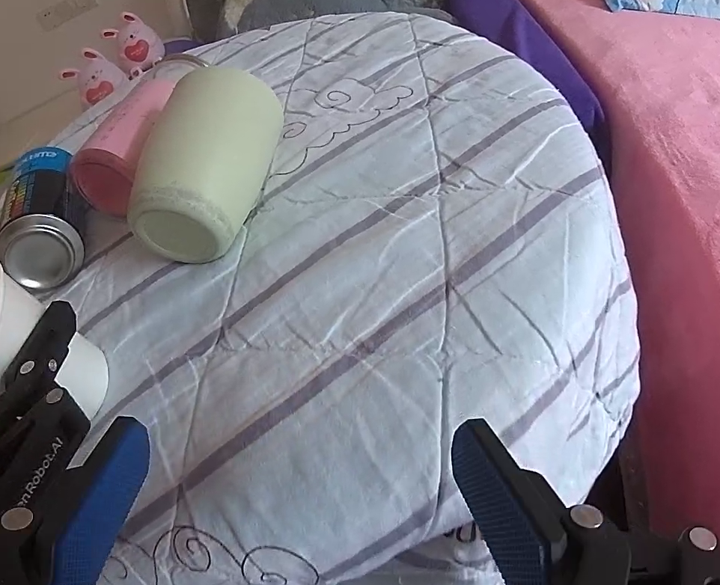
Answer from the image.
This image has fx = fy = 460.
[request] Is a black can visible? Return a boolean.
[reply] True
[request] the depth at the round table located at 382,279? A rough figure will do. Say it as you would aloud. If something is missing from the image, reply n/a.
[reply] Eight inches
[request] From where this photo was taken, how far away is the surface at 353,402? A rough figure will do. Say it as you would aloud.
[reply] Seven inches
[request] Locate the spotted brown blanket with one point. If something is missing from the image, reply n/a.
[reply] n/a
